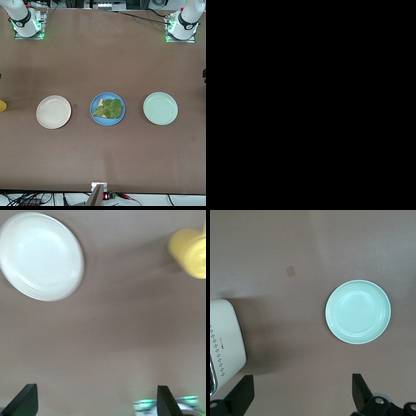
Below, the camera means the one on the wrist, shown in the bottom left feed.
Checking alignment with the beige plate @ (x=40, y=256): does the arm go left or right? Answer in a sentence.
The beige plate @ (x=40, y=256) is positioned to the gripper's left.
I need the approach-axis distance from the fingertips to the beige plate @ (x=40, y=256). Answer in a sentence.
Only counting the approach direction, the beige plate @ (x=40, y=256) is forward of the fingertip plane by 34.2 centimeters.
